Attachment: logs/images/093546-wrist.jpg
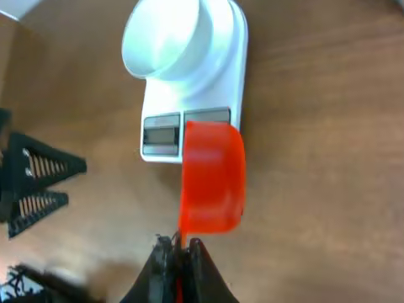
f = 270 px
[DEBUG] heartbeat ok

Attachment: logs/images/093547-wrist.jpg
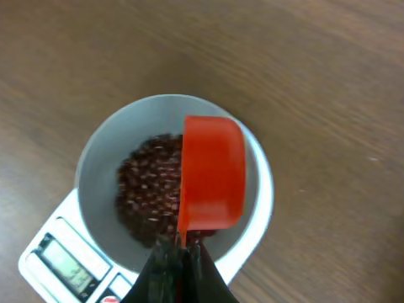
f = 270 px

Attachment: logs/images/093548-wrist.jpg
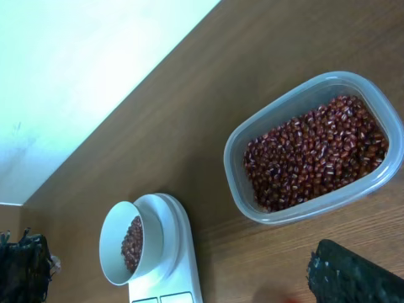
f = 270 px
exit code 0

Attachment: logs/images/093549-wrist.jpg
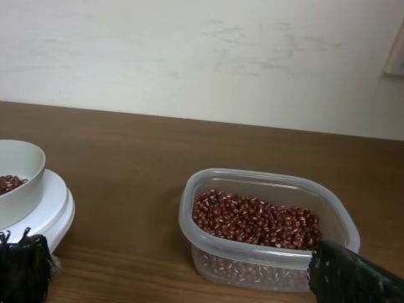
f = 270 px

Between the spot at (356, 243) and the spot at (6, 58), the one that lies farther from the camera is the spot at (6, 58).
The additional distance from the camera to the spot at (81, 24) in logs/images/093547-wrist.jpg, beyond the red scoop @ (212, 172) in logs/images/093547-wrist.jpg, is 0.219 m.
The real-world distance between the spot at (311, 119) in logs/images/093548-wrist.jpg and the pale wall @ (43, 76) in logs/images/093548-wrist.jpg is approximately 0.552 m.
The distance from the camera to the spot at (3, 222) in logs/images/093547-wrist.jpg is 0.258 m.
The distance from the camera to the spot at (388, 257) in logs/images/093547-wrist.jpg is 0.237 m.
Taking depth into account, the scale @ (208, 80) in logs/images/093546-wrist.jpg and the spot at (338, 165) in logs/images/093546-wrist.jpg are 0.163 m apart.
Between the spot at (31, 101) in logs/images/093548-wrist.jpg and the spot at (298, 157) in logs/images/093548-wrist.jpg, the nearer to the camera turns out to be the spot at (298, 157) in logs/images/093548-wrist.jpg.
